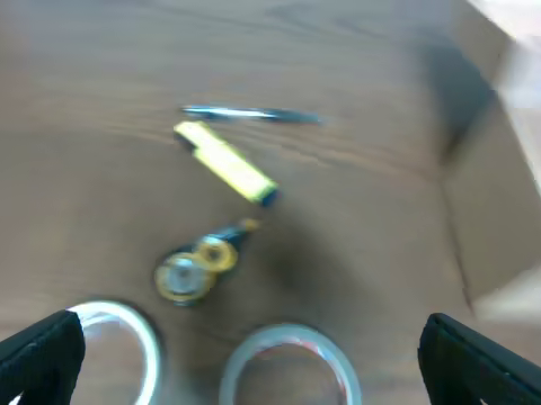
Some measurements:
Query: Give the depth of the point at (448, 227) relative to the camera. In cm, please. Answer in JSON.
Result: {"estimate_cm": 33.2}
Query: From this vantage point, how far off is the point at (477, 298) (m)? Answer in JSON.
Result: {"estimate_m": 0.287}
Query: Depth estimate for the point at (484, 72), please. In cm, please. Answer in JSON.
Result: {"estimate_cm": 30.9}
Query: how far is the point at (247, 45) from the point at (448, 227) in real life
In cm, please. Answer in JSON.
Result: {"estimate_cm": 31.0}
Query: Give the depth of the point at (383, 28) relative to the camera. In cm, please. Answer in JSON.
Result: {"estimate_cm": 49.0}
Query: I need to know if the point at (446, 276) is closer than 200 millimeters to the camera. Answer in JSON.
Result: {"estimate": false}
